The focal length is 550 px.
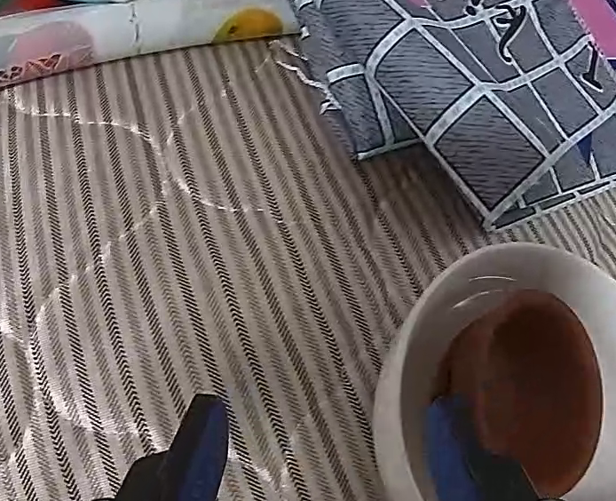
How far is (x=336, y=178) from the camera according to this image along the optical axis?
0.255m

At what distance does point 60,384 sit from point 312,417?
95mm

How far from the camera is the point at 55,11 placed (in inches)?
9.52

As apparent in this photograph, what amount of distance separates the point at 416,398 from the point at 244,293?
3.30 inches

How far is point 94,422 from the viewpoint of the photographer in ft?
0.589

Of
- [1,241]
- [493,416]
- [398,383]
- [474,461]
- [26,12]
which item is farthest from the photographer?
[26,12]

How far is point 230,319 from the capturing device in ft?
0.686

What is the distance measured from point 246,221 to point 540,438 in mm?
147

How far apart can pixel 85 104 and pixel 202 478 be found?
20.9cm

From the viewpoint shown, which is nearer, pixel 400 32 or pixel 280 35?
pixel 400 32

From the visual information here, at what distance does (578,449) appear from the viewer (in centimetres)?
17.1

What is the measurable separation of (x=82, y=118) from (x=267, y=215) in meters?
0.103

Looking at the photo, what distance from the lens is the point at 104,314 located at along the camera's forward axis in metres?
0.200

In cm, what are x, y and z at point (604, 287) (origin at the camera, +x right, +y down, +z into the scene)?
(11.3, 1.3, 18.6)

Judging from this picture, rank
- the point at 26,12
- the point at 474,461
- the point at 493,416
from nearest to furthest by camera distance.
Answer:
the point at 474,461, the point at 493,416, the point at 26,12

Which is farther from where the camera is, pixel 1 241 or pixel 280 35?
pixel 280 35

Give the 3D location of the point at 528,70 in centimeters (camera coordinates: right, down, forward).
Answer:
(12.3, -10.2, 27.8)

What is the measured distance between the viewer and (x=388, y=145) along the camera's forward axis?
25.6 cm

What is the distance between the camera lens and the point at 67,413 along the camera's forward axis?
178 mm

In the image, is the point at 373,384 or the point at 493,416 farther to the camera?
the point at 373,384

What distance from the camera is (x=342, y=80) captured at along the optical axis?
0.822 ft

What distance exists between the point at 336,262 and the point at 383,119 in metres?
0.074

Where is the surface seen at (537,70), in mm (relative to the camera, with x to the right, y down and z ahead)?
(130, -104, 282)
